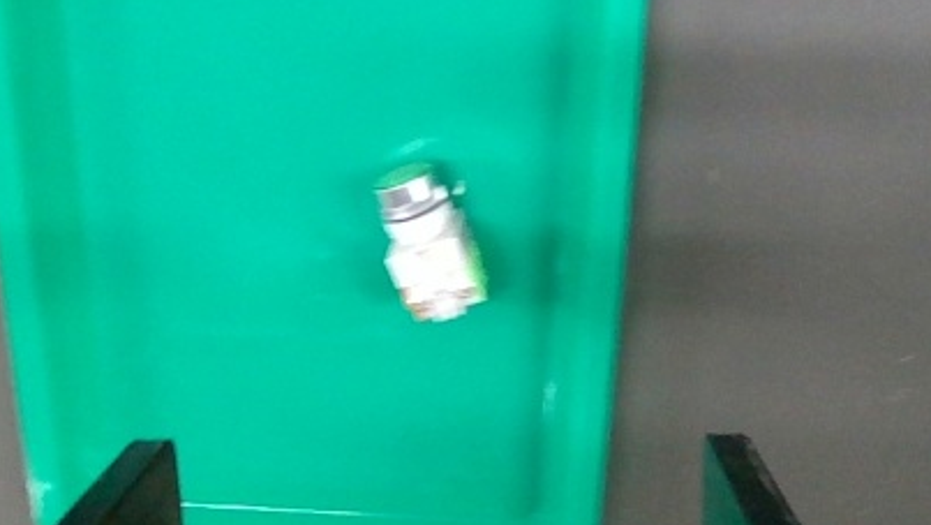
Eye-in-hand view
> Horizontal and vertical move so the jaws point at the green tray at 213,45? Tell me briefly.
The offset is 4.4 in left and 3.6 in up.
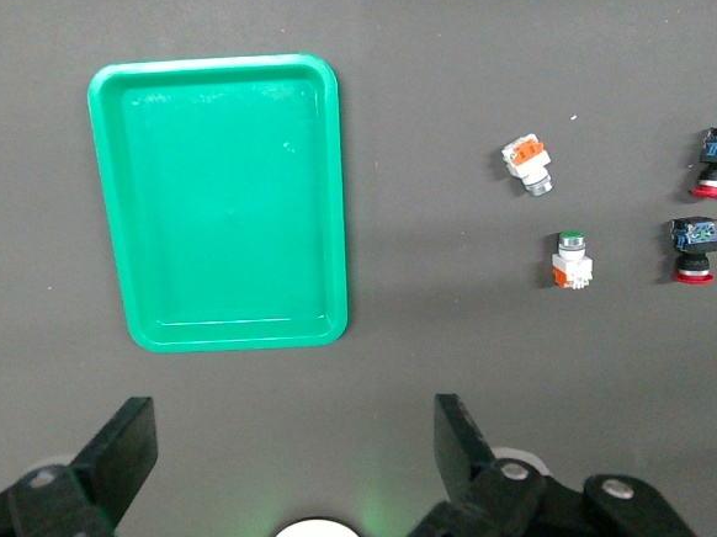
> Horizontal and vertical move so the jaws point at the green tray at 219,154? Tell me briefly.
The offset is 4.4 in left and 5.2 in up.
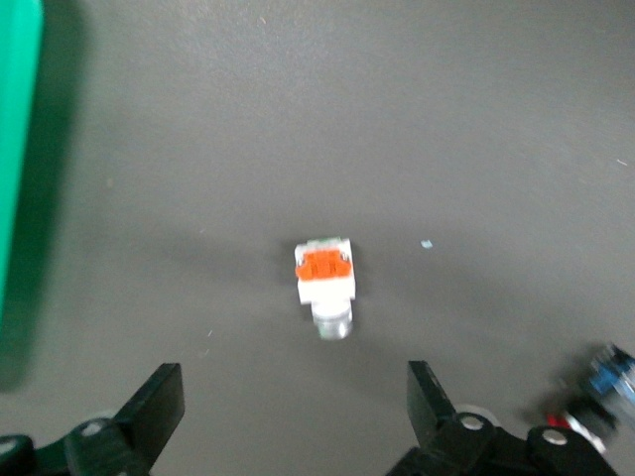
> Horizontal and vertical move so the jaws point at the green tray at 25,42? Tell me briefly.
The offset is 6.2 in left and 6.7 in up.
